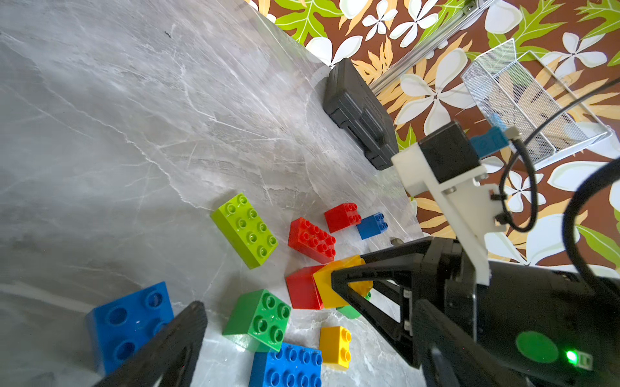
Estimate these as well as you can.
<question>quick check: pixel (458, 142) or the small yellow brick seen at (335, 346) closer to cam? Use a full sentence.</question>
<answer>Comparing pixel (458, 142) and the small yellow brick seen at (335, 346), the smaller distance from the camera belongs to pixel (458, 142).</answer>
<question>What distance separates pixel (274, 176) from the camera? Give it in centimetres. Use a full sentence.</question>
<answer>Looking through the camera, pixel (274, 176) is about 28.9 cm away.</answer>
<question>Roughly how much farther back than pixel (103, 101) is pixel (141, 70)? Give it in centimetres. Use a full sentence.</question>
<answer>Seen from the camera, pixel (141, 70) lies further off than pixel (103, 101) by about 3.4 cm.</answer>
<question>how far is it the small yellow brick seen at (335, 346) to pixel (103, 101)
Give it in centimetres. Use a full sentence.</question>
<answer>In the real scene, the small yellow brick seen at (335, 346) and pixel (103, 101) are separated by 29.6 cm, point to point.</answer>
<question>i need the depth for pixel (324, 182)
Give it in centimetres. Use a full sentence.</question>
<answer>The image puts pixel (324, 182) at a depth of 37.2 cm.</answer>
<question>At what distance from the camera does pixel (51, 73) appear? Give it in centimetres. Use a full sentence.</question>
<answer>The distance between the camera and pixel (51, 73) comes out to 16.0 cm.</answer>
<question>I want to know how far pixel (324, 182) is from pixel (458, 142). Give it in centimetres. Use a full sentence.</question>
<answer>distance from pixel (324, 182) to pixel (458, 142) is roughly 24.7 cm</answer>
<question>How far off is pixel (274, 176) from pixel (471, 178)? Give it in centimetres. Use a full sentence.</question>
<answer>From pixel (471, 178) to pixel (274, 176) it is 21.3 cm.</answer>
